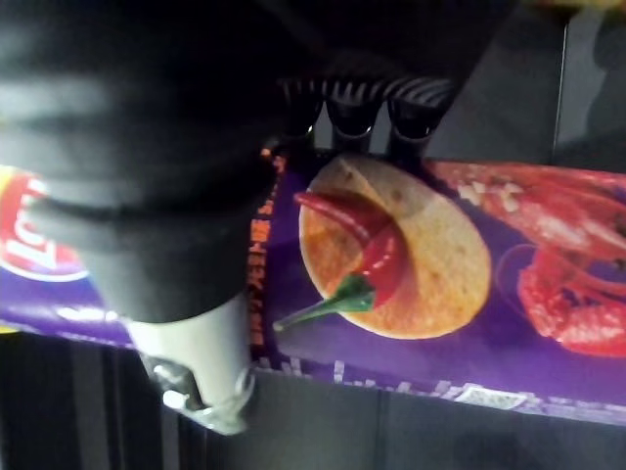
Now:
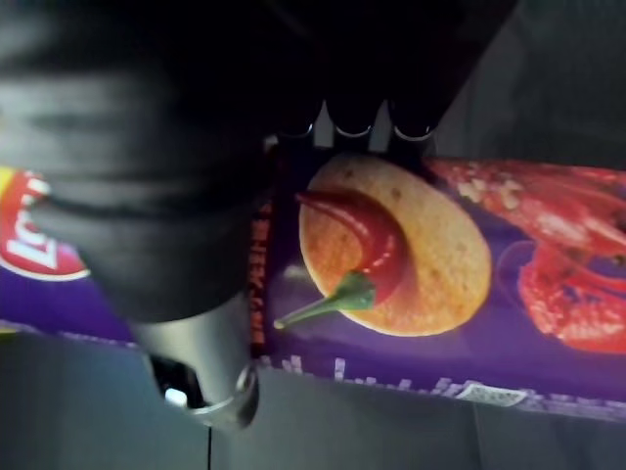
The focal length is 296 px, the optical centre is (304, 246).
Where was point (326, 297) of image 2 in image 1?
moved
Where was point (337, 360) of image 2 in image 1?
on the gripper
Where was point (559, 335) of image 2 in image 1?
moved
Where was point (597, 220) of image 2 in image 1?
moved
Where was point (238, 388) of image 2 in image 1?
on the gripper
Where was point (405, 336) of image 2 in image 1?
moved
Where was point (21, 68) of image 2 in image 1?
on the gripper
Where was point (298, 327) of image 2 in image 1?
moved
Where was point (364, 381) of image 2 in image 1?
on the gripper
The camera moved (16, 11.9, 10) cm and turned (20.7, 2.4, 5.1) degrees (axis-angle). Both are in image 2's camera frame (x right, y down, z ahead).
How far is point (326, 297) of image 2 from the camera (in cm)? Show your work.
In image 1: it moved, so can't triangulate
Depth: about 8.1 cm
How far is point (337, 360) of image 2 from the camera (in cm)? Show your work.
In image 1: it moves with the camera, so can't triangulate
Depth: about 8.5 cm
